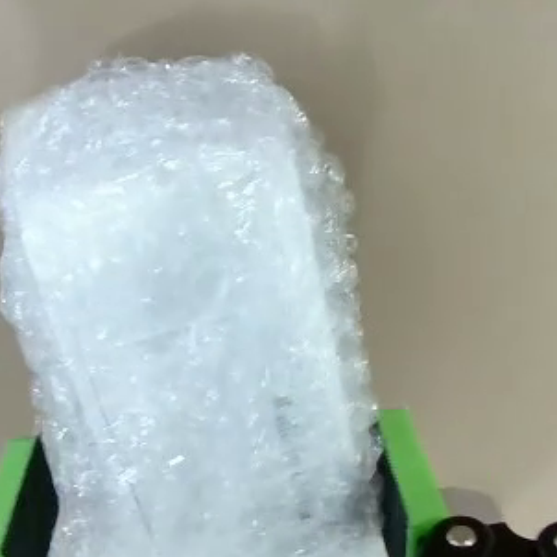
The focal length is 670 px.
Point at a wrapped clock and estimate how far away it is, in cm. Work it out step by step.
Location: (183, 342)
Edges: (34, 392), (363, 349)
Size in the image = √((363 - 34)² + (392 - 349)²) = 332 px
True size ≈ 5.9 cm
Distance = focal length × true size / size in the image = 670 × 5.9 / 332 = 11.9 cm
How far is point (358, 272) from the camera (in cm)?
18.6
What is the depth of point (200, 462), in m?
0.115
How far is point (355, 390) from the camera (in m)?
0.115
